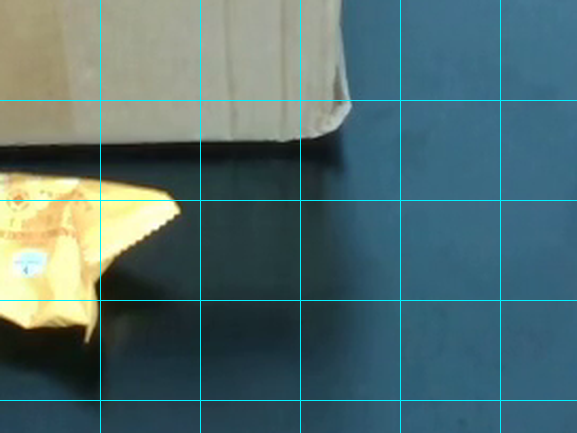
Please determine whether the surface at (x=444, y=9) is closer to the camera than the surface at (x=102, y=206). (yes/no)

No.

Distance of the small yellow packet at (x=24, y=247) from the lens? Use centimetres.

Estimated at 41.4 cm.

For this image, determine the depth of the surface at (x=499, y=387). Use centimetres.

It's roughly 40.5 cm from the lens.

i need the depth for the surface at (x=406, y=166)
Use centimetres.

The camera is 48.5 cm from the surface at (x=406, y=166).

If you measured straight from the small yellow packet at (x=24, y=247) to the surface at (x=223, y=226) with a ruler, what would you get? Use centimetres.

It comes to 7.8 cm.

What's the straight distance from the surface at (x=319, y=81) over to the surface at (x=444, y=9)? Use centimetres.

roughly 11.6 cm

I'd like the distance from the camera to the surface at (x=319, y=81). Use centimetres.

Looks like 47.0 cm.

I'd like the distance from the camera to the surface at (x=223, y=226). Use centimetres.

Estimated at 45.9 cm.

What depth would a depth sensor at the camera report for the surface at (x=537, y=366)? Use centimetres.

Close to 41.2 cm.

